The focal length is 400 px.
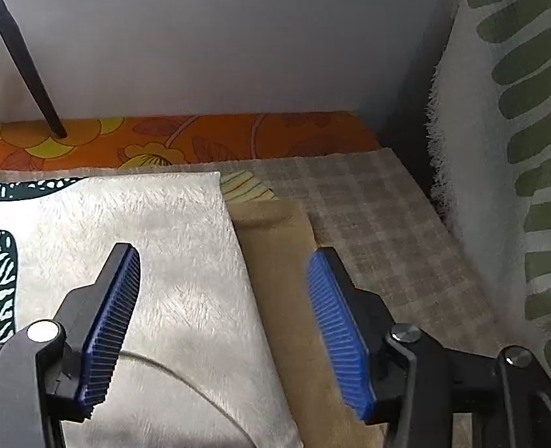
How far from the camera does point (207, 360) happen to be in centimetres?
21.8

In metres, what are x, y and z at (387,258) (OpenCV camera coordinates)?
(0.105, 0.034, 0.370)

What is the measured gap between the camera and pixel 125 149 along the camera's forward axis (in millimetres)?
378

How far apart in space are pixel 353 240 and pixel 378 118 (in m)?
0.247

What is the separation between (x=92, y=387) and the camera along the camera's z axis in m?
0.070

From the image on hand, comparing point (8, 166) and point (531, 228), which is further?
point (531, 228)

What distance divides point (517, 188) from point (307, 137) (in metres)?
0.252

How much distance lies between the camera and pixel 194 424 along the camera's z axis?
7.72 inches

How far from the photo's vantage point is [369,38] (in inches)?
16.78

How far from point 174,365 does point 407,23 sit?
435 millimetres

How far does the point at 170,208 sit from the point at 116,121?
19.4 centimetres

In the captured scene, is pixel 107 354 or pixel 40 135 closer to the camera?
pixel 107 354

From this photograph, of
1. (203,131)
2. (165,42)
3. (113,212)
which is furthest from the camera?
(203,131)

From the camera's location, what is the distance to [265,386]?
222 millimetres

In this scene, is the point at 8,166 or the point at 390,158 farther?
the point at 390,158

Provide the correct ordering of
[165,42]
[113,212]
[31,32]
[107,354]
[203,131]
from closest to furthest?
[107,354]
[113,212]
[31,32]
[165,42]
[203,131]

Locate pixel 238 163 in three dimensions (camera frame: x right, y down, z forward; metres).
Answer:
(-0.036, -0.060, 0.398)

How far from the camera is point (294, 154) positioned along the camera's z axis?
1.434 feet

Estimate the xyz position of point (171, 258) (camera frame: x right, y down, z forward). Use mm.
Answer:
(-63, 22, 244)

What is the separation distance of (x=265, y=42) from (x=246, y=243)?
0.691ft

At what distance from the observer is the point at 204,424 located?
7.80 inches

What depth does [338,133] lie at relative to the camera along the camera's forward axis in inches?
19.04

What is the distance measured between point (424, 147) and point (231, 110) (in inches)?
9.92
